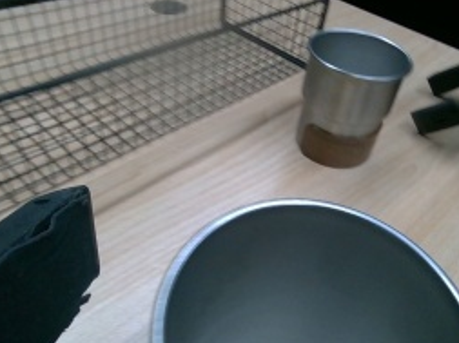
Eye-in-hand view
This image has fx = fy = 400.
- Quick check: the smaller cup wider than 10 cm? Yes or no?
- no
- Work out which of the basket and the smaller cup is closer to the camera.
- the smaller cup
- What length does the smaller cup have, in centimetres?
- 11.0 cm
